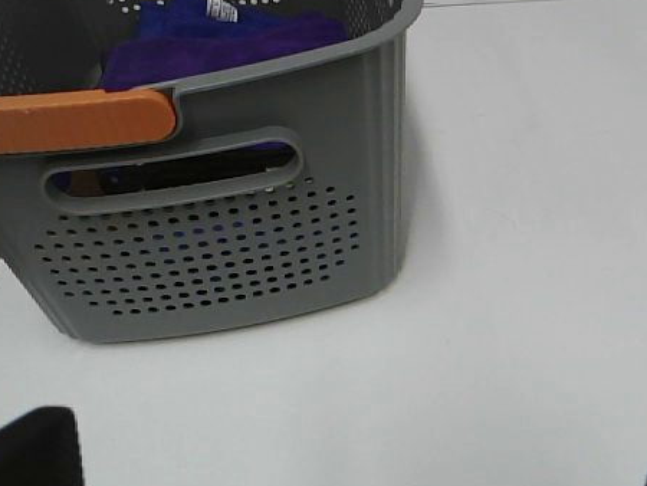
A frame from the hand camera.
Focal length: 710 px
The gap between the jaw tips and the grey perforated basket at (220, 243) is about 10.5 in.
